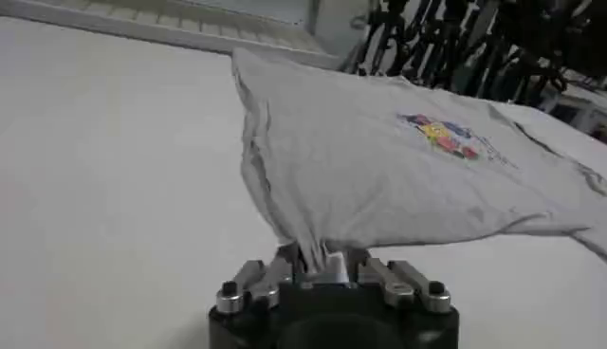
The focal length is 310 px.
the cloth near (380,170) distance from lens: 36.6 centimetres
